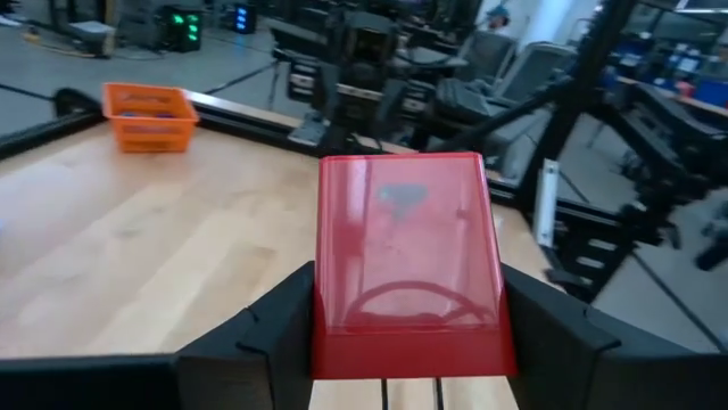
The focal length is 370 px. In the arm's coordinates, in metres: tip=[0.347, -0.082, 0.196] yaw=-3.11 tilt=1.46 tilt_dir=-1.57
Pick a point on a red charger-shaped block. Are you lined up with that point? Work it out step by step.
Red charger-shaped block: at (413, 322)
Spot straight below the gripper: (401, 273)
Offset right in the picture ≈ -0.001 m
Offset up in the picture ≈ -0.028 m
Picture right, in the arm's axes = (cos(yaw), sin(yaw)) = (cos(-3.11), sin(-3.11)) = (-1.000, -0.032)
Picture up, in the arm's axes = (-sin(yaw), cos(yaw)) = (0.032, -1.000)
Move = offset right × picture right + offset up × picture up = -0.001 × (-1.000, -0.032) + (-0.028) × (0.032, -1.000) = (0.000, 0.028) m
New position = tip + move = (0.347, -0.082) + (0.000, 0.028) = (0.347, -0.054) m
Distance to move = √(0.000² + 0.028²) = 0.028 m
Lined up (within 0.02 m)? 0.028 ≥ 0.02, so no
